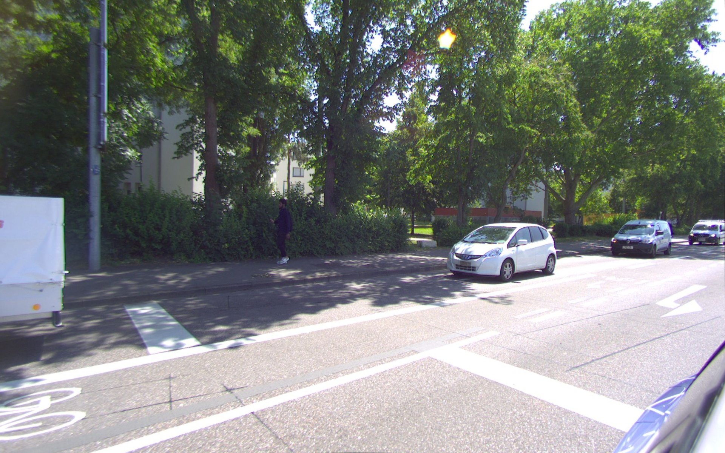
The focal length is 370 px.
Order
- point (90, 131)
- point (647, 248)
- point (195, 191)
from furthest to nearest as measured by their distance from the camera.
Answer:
point (647, 248) → point (195, 191) → point (90, 131)

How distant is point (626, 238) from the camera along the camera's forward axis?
59.0 feet

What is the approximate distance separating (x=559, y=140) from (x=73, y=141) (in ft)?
75.3

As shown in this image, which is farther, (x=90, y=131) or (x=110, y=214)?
(x=110, y=214)

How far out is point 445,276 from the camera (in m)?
10.4

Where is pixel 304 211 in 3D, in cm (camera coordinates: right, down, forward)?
(-207, -40, 1469)

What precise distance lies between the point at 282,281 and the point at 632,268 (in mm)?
11755

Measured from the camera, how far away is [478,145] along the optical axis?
20.5 m

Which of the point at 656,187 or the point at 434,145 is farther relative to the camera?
the point at 656,187

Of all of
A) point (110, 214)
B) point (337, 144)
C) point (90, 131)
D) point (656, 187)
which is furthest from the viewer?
point (656, 187)

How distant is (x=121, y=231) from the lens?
371 inches

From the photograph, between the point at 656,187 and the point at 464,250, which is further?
the point at 656,187

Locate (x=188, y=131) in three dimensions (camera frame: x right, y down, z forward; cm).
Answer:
(-555, -285, 1226)

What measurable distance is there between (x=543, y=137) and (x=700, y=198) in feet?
169

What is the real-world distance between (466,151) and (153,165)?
26728mm

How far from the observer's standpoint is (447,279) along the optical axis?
974 centimetres

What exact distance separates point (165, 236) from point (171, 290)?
11.3 feet

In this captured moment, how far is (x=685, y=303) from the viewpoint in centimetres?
710

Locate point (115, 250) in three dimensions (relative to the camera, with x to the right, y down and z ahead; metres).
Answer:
(-6.32, 0.70, 9.77)

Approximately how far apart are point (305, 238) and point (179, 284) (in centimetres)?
552

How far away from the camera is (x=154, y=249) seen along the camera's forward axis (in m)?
10.5

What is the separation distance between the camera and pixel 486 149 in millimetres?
20341

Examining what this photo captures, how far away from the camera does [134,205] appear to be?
992 centimetres
